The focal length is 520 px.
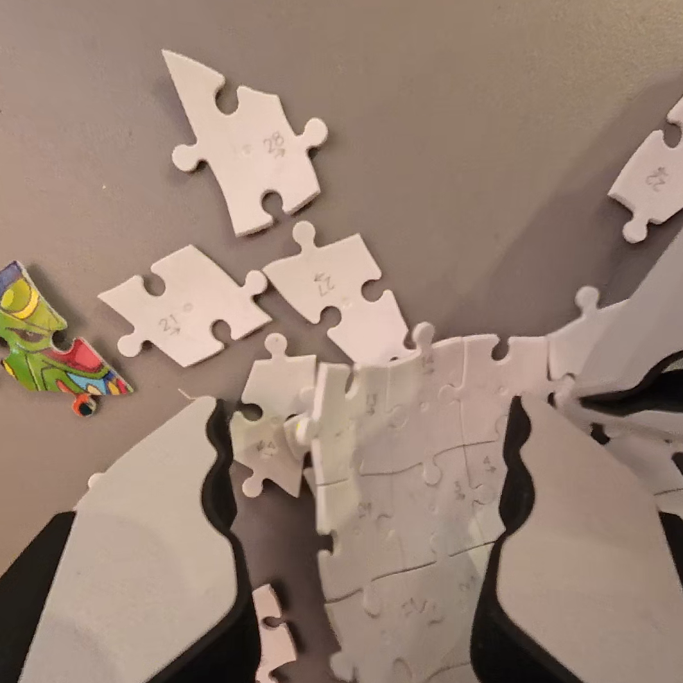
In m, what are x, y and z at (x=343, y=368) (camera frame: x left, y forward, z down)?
(-0.001, 0.108, 0.007)

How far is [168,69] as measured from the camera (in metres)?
0.134

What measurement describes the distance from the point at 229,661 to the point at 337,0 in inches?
5.47

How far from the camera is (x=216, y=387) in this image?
5.66 inches

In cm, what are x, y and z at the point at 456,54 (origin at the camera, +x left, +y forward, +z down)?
(-2.7, 13.5, -6.5)

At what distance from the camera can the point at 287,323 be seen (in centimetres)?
14.2

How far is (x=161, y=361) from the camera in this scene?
0.144 meters

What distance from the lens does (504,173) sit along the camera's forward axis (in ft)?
0.448

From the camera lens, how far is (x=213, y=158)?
0.136m

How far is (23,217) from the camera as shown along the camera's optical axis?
0.463 feet

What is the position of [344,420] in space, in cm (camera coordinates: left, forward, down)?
(-0.1, 11.2, 1.8)

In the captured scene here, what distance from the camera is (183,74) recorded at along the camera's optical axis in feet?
0.440

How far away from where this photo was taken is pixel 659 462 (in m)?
0.132
